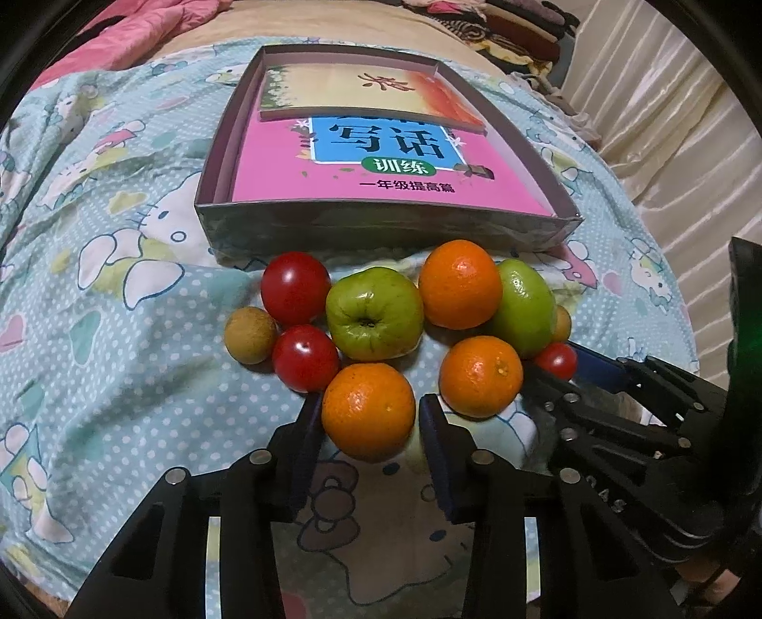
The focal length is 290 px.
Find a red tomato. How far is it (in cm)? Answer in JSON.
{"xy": [305, 357], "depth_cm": 10.6}
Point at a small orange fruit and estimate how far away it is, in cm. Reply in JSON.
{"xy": [480, 373], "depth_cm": 12.2}
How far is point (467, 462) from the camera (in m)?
0.072
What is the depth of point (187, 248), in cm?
12.5
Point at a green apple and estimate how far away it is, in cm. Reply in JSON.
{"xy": [374, 308], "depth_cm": 10.6}
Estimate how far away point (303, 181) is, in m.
0.152
